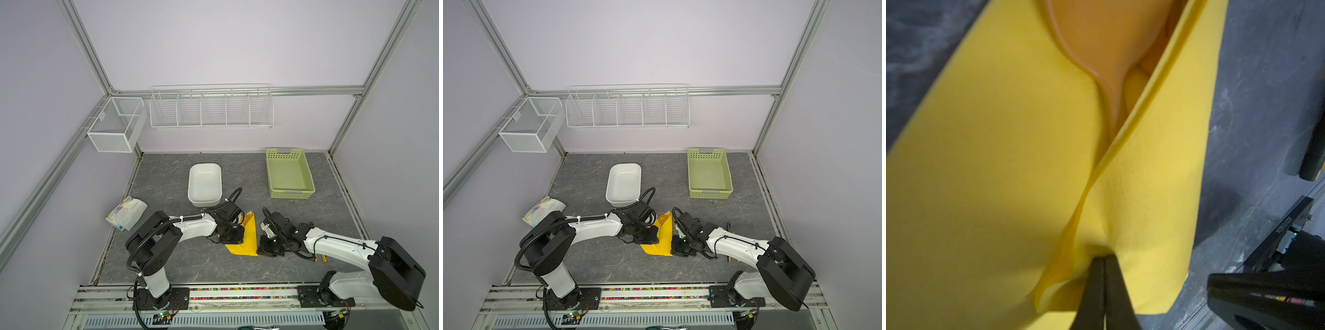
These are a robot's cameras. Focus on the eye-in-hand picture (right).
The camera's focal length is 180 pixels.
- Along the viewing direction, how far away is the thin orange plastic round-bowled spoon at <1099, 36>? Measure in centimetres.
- about 5.8 centimetres
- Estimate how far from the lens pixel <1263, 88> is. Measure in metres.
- about 0.133 metres
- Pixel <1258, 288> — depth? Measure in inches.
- about 4.3 inches
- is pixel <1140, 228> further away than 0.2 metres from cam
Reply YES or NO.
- NO
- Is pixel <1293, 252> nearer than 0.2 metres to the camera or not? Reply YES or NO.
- NO
